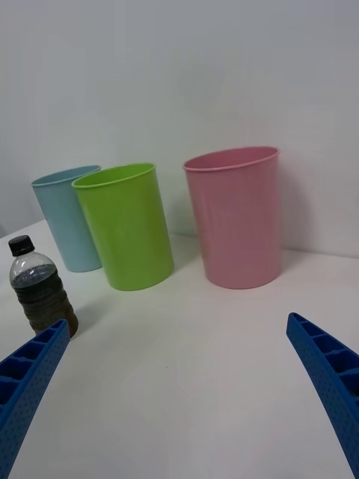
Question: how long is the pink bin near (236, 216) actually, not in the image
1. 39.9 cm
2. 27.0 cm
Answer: 2. 27.0 cm

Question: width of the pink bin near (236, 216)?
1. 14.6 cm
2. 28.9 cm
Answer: 1. 14.6 cm

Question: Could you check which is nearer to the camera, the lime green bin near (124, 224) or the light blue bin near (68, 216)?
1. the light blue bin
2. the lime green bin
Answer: 2. the lime green bin

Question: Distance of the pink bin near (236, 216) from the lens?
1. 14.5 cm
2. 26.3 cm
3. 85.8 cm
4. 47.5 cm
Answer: 4. 47.5 cm

